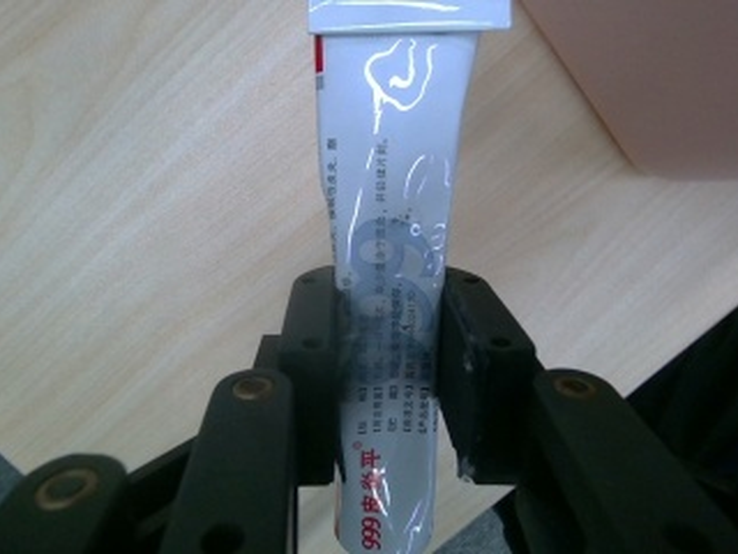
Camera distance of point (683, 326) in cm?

Estimated at 22.3 centimetres.

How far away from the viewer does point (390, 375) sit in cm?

Maybe 9.7 centimetres.

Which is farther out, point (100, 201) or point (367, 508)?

My answer is point (100, 201).

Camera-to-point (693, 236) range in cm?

It's 21.6 centimetres away.

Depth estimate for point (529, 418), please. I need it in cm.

7.6 centimetres, roughly.

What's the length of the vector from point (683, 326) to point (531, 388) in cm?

Around 18.4 centimetres, point to point.

